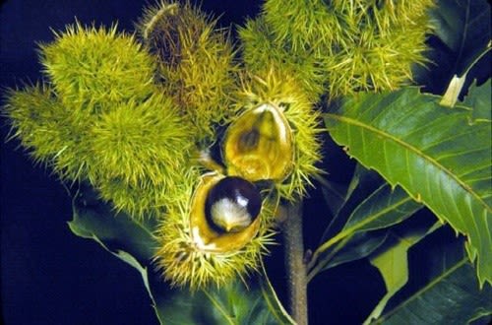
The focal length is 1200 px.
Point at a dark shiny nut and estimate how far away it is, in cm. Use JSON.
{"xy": [232, 205], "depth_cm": 31.5}
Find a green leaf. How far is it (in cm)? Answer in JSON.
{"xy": [363, 222], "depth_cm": 34.2}
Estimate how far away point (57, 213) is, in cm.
33.8
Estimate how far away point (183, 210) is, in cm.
31.6
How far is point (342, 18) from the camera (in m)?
0.316
